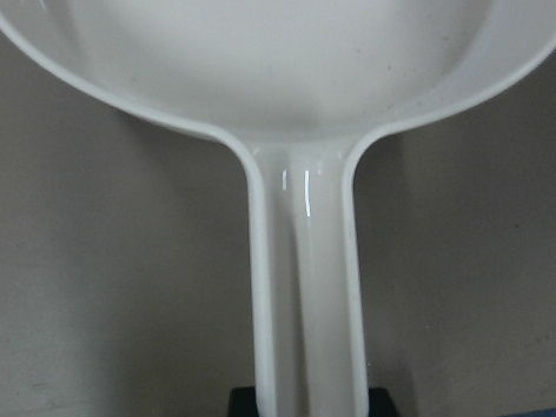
The distance between the lens and the spot at x=96, y=146 is 0.25 m.
The camera sees the spot at x=469, y=104 at a depth of 0.17 m.
From where the picture was taken, the spot at x=203, y=81 is about 0.23 m away.
The distance from the spot at x=441, y=402 to the spot at x=203, y=81 is 0.18 m.
The spot at x=488, y=358 has a depth from the camera of 0.25 m.
The depth of the spot at x=304, y=72 is 0.23 m.
The distance from the camera to the spot at x=374, y=190 is 0.25 m.
The spot at x=441, y=402 has a depth from the camera of 0.25 m.
